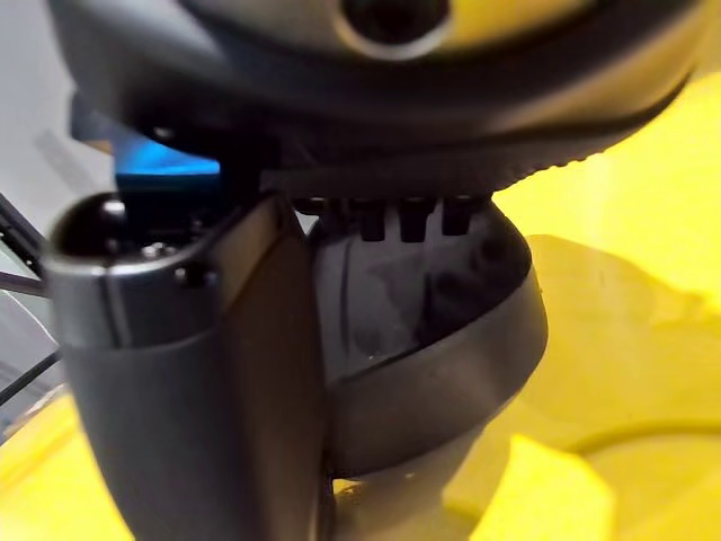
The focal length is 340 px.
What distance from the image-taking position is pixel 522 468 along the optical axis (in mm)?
95

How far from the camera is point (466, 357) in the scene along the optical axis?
0.329 ft

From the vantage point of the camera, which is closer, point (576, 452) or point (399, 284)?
point (576, 452)

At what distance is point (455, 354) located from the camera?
101 millimetres

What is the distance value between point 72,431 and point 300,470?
11.59 inches

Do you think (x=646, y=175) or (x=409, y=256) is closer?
(x=409, y=256)

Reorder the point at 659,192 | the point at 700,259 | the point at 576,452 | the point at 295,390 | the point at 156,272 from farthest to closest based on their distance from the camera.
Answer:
the point at 659,192 > the point at 700,259 > the point at 576,452 > the point at 295,390 > the point at 156,272

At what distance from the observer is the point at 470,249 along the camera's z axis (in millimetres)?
128

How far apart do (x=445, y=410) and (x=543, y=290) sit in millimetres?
77

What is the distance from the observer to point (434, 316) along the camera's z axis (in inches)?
4.62

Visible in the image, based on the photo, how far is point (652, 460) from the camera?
0.084 meters

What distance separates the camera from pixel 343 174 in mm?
64

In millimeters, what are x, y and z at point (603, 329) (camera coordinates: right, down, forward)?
(83, 18, 120)

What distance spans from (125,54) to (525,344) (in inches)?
4.52

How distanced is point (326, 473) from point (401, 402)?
30mm

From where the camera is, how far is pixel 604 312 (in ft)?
0.412

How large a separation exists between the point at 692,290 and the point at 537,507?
0.094 meters

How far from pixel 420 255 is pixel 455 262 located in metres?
0.014

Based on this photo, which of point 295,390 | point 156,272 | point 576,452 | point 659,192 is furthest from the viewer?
point 659,192

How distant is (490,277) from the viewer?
0.119 meters

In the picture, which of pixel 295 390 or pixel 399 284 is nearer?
pixel 295 390

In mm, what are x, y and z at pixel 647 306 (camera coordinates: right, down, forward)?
(99, 10, 120)

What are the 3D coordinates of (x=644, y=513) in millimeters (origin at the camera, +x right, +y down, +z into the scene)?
(64, 54, 77)
